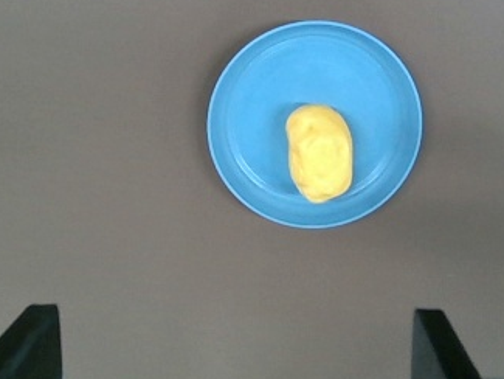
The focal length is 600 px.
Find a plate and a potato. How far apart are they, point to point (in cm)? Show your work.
Plate: at (309, 58), depth ≈ 55.3 cm
Potato: at (317, 151), depth ≈ 53.1 cm
Difference across the image ≈ 8.4 cm
Depth difference = 55.3 − 53.1 = 2.2 cm
Straight-line distance = √(difference across the image² + depth difference²) = √(8.4² + 2.2²) = 8.7 cm
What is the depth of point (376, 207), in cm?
56.8
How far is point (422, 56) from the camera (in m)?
0.56
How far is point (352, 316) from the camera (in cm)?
61.9
